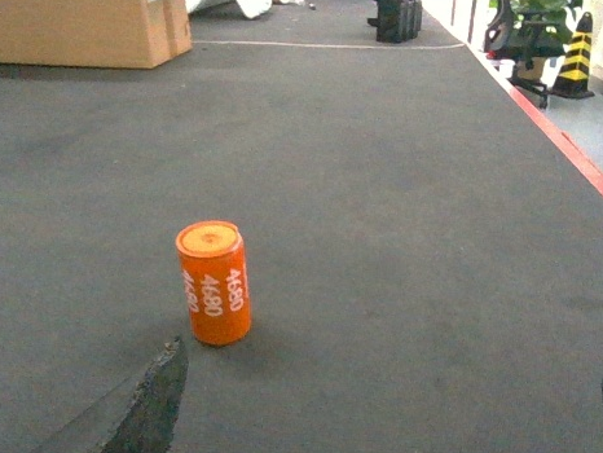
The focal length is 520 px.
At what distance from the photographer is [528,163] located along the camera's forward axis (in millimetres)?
712

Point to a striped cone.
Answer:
(575, 55)

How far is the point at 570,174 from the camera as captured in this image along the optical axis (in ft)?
2.22

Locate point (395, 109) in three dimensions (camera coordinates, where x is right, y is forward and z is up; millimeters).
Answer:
(169, 933, 210)

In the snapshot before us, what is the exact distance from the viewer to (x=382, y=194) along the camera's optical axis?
61.9 centimetres

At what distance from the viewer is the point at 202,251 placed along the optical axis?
351mm

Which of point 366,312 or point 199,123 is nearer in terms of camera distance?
point 366,312

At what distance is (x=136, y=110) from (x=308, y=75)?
1.333 feet

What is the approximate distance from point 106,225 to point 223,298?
0.807 ft

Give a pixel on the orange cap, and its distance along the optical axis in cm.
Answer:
[212, 284], 35.6 cm

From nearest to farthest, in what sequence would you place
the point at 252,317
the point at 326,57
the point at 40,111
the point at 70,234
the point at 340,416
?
the point at 340,416 < the point at 252,317 < the point at 70,234 < the point at 40,111 < the point at 326,57

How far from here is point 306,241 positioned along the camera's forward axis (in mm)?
518

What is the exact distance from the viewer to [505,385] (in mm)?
345

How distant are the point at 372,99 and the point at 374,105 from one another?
1.59 inches

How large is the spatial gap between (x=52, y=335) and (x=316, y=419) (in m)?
0.21

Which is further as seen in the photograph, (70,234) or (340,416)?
(70,234)

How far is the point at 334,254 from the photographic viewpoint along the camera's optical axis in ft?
1.63

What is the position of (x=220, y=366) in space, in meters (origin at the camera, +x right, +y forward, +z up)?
(-0.057, 0.367, -0.099)

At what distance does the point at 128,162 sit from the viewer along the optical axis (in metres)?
0.72
